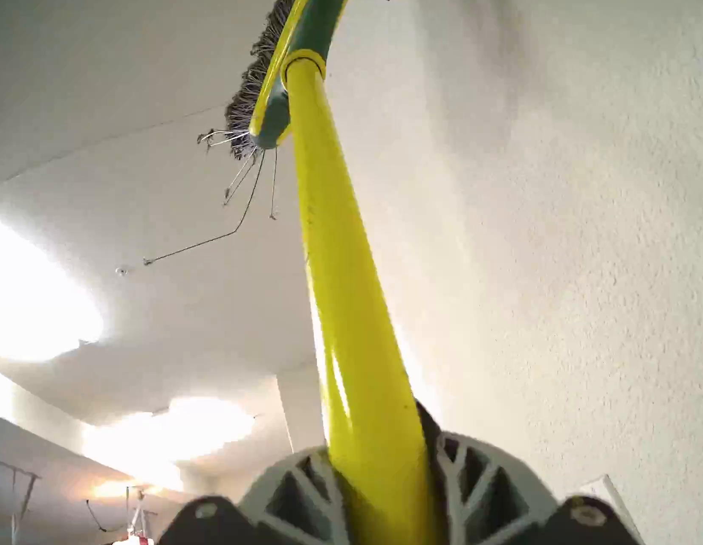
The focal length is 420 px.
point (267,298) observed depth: 3.14 m.
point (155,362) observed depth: 3.35 m.
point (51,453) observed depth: 3.28 m.
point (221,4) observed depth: 1.66 m.
